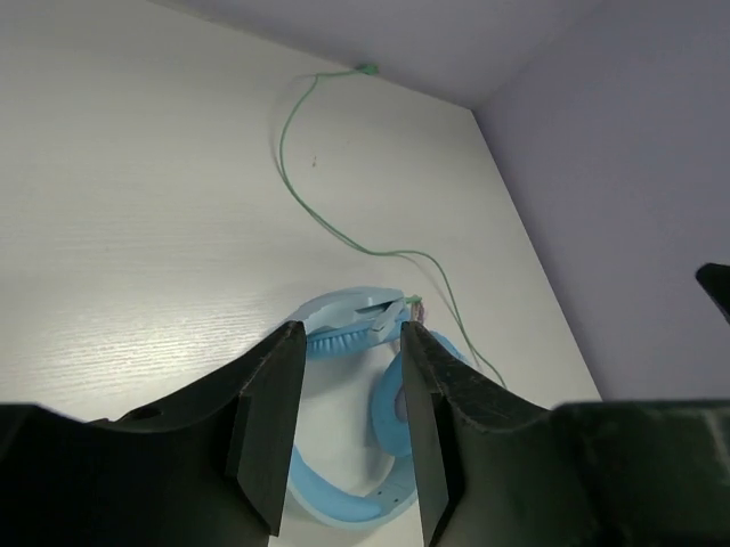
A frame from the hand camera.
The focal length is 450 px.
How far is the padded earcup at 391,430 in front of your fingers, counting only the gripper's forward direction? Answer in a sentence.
Looking down the gripper's axis, the fingertips are behind the padded earcup at 391,430 by 0.067 m.

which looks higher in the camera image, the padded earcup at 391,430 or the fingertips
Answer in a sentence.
In the camera image, the fingertips appear higher than the padded earcup at 391,430.

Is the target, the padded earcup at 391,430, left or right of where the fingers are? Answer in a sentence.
Aligning the TCP with the padded earcup at 391,430 requires a shift to the right.

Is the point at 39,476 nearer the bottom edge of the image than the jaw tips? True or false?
True.

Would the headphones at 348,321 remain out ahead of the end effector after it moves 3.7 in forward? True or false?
true

